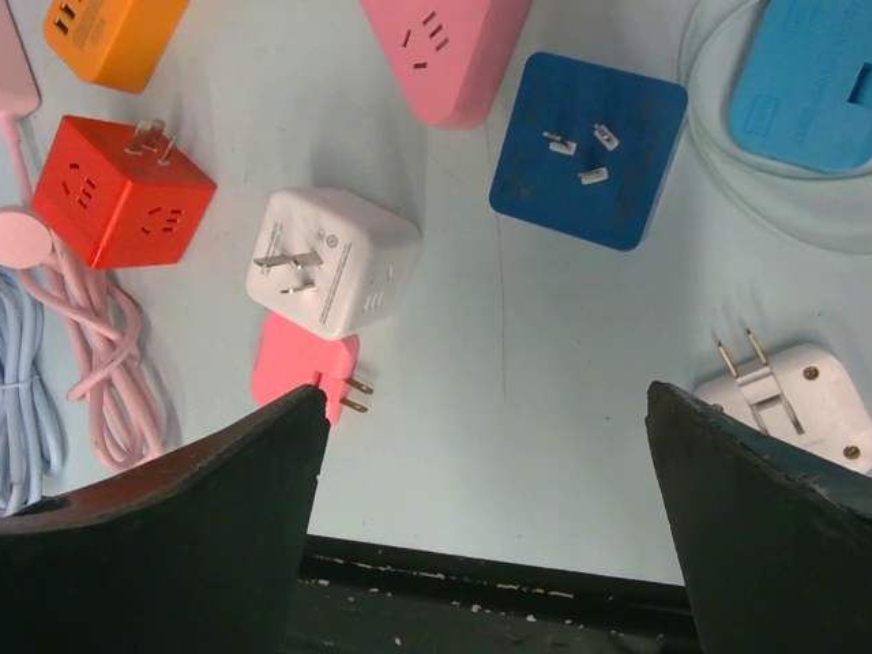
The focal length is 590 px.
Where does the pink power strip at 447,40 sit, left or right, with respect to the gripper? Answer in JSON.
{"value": "left"}

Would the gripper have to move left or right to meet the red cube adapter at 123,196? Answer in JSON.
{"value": "left"}

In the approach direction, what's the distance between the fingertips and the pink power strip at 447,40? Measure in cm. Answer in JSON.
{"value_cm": 17.1}

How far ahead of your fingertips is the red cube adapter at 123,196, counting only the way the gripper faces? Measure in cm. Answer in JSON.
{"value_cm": 15.9}

